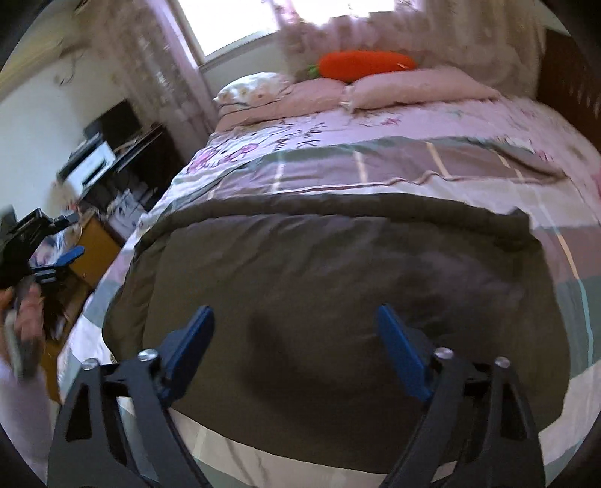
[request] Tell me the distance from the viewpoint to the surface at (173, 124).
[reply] Along the camera's viewing axis, the surface at (173, 124) is 51.6 inches out.
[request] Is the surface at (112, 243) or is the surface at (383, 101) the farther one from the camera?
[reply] Checking the surface at (112, 243) against the surface at (383, 101), the farther from the camera turns out to be the surface at (112, 243).
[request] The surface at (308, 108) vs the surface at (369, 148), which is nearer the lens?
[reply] Of the surface at (369, 148) and the surface at (308, 108), the one nearer the lens is the surface at (369, 148).
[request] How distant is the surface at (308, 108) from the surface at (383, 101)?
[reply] A straight line from the surface at (383, 101) to the surface at (308, 108) would be 12.9 inches long.
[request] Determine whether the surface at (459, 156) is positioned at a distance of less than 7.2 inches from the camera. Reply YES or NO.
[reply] NO
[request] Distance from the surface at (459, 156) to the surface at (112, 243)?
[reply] The surface at (112, 243) and the surface at (459, 156) are 66.9 inches apart.
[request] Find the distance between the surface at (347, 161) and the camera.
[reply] From the viewpoint of this photo, the surface at (347, 161) is 21.1 inches away.
